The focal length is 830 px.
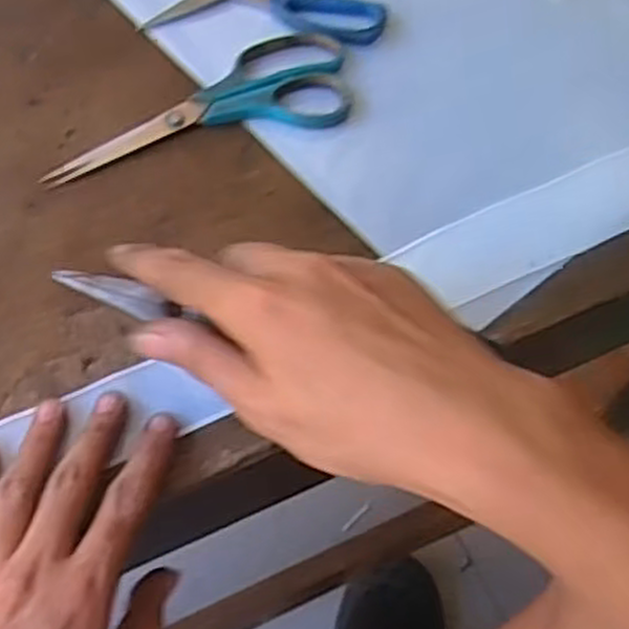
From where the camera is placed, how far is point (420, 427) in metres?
0.28

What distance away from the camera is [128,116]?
19.61 inches

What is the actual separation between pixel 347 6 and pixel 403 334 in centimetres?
32.8

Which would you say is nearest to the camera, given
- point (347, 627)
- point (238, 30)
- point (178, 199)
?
point (178, 199)

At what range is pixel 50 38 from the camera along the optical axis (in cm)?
52.1

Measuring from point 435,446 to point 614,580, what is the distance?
0.07 metres

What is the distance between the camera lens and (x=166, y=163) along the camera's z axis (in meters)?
0.48

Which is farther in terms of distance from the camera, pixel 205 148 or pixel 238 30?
pixel 238 30

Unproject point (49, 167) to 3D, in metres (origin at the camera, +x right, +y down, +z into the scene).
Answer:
(-0.156, -0.087, 0.468)

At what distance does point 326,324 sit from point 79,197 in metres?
0.22

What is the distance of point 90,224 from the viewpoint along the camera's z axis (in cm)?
45.2

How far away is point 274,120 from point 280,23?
0.09 m

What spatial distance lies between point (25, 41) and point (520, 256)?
0.34 metres

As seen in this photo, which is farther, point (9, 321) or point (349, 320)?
point (9, 321)

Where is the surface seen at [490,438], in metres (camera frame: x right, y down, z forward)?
(0.055, 0.039, 0.281)

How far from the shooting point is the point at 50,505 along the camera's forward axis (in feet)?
1.14

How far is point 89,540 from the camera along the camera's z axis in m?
0.34

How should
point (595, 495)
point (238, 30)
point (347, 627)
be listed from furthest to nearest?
point (347, 627) > point (238, 30) > point (595, 495)

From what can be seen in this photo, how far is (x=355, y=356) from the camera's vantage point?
29.5cm

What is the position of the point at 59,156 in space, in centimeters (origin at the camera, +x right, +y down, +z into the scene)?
(-15.2, -9.4, 47.4)

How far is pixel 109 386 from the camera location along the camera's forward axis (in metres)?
0.40

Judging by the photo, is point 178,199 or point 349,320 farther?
point 178,199

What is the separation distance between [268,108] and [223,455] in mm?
221
